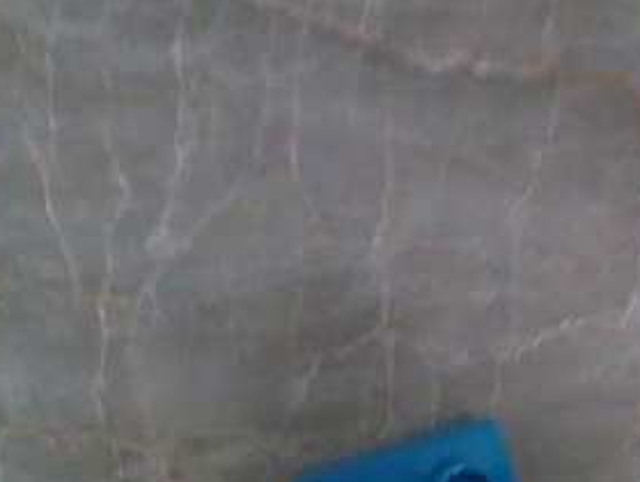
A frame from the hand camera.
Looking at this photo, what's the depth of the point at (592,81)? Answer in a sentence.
In camera coordinates, the point at (592,81) has a depth of 0.156 meters.

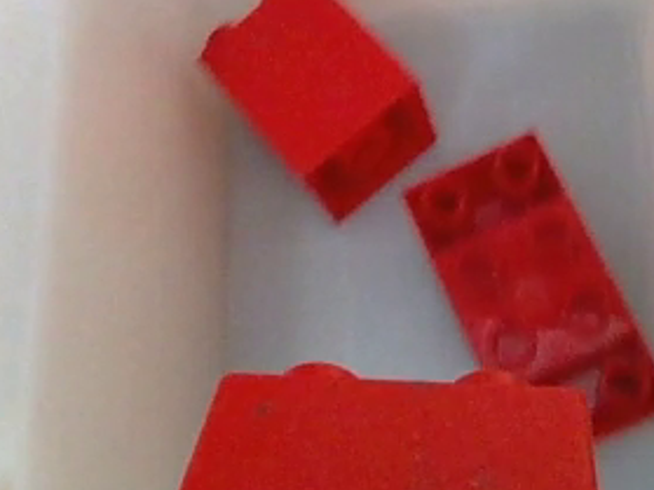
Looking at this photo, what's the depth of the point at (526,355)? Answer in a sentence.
In camera coordinates, the point at (526,355) has a depth of 0.175 meters.

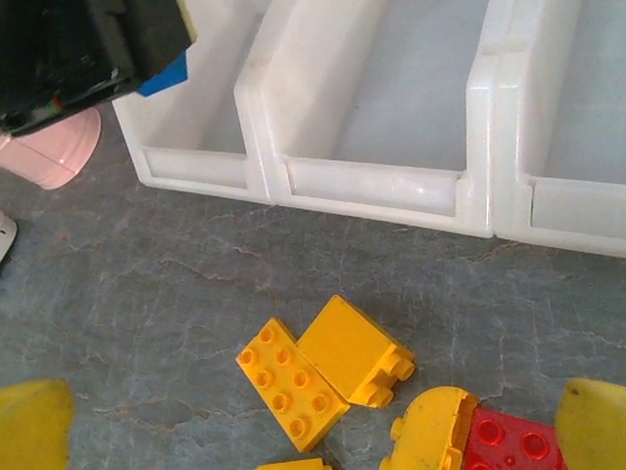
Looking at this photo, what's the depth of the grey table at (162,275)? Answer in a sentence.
In camera coordinates, the grey table at (162,275) has a depth of 0.336 meters.

